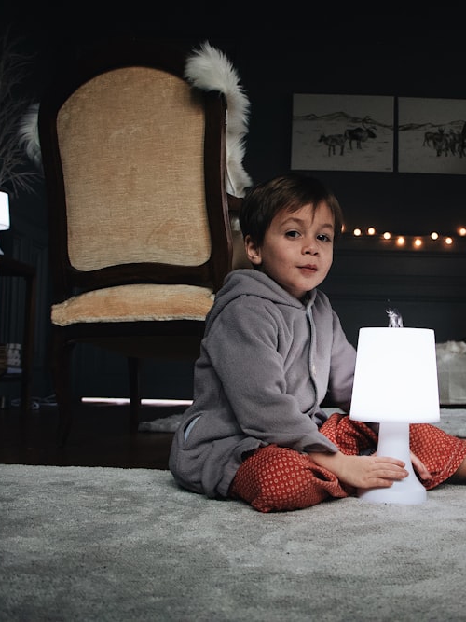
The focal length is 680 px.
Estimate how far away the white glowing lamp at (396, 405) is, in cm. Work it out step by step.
Opposite edges: (394, 327), (394, 504)
Actual size ≈ 30.4 cm
Apparent size = 504 − 327 = 177 px
Distance from the camera = focal length × actual size ÷ apparent size = 680 × 30.4 ÷ 177 = 116.8 cm
